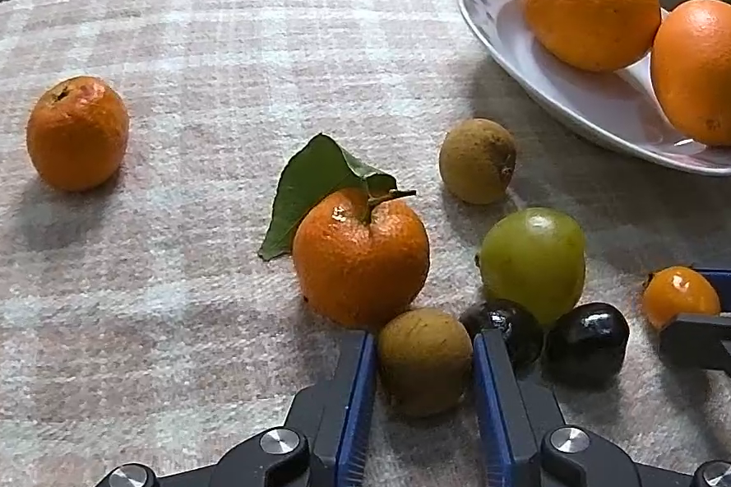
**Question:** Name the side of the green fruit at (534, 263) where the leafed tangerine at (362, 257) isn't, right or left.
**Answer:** right

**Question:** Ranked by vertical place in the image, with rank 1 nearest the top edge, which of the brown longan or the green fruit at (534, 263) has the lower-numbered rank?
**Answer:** the green fruit

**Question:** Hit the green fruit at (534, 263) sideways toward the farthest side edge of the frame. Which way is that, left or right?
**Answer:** left

